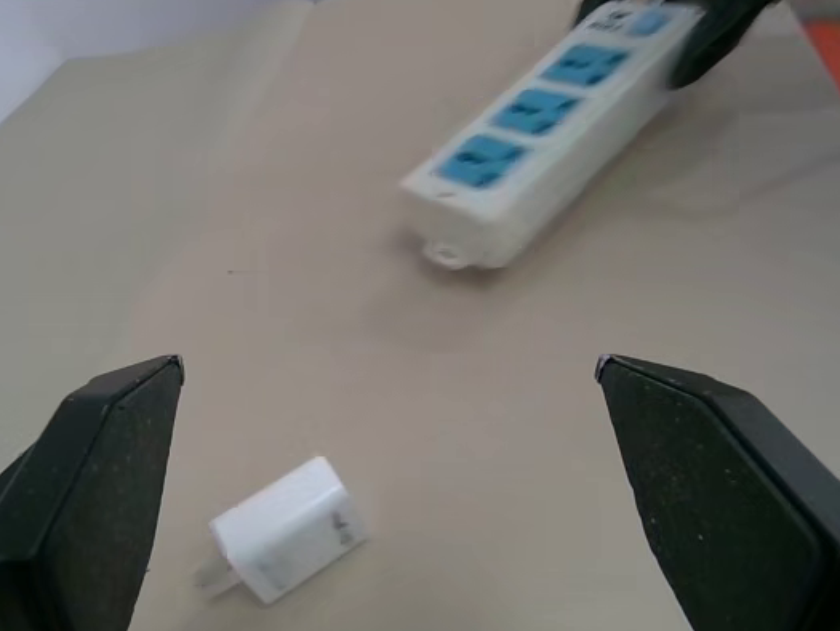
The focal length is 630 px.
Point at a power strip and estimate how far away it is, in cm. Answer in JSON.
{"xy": [487, 192], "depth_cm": 28.2}
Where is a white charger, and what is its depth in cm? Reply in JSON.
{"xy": [300, 524], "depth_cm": 22.1}
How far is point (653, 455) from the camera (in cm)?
8.7
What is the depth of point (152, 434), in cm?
9.0
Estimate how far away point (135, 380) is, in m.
0.085
